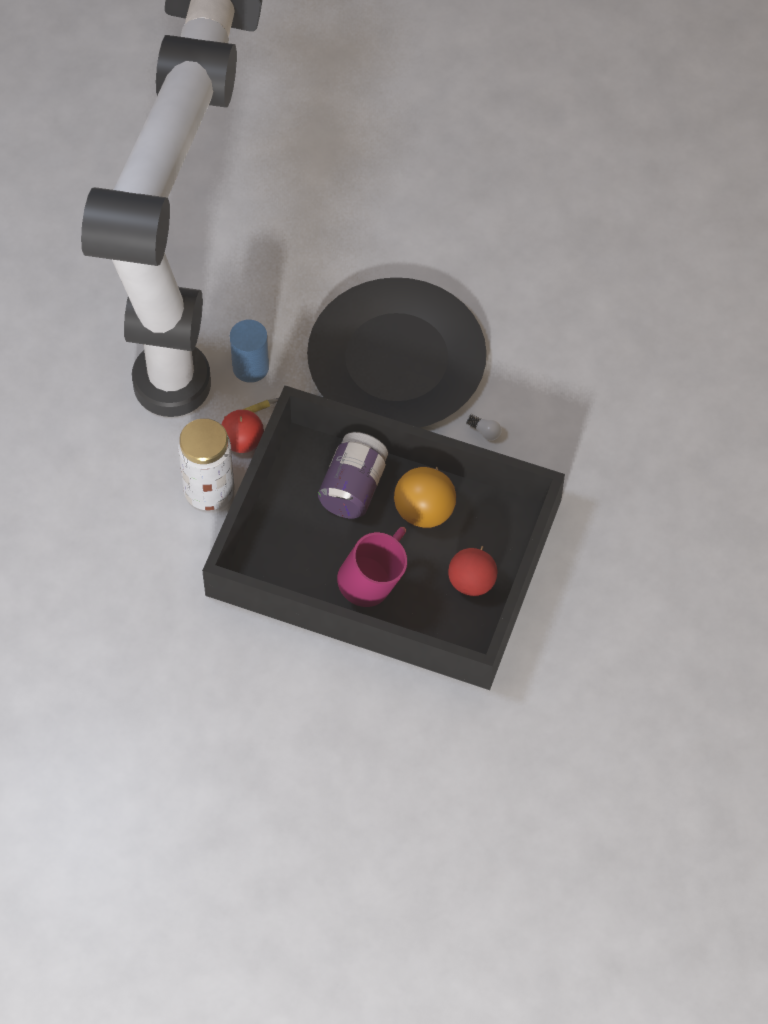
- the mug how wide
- Probably around 0.07m.
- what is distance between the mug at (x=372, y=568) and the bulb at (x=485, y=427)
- Somewhere around 0.27m.
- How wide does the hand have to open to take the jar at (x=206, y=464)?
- Roughly 0.07m.
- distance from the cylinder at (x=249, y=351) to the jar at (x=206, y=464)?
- Roughly 0.21m in a straight line.
